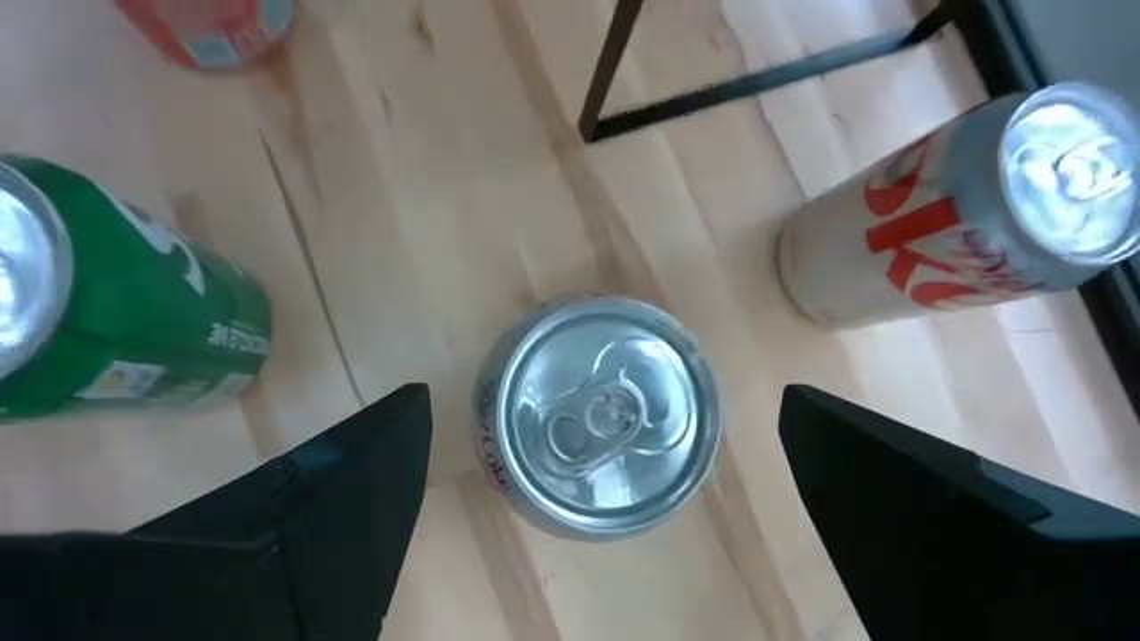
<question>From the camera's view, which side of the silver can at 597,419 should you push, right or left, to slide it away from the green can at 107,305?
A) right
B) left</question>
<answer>B)</answer>
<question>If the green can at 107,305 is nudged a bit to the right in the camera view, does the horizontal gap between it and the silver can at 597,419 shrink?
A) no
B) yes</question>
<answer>B)</answer>
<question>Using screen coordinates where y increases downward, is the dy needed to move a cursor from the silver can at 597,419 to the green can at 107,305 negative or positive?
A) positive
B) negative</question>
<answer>B)</answer>
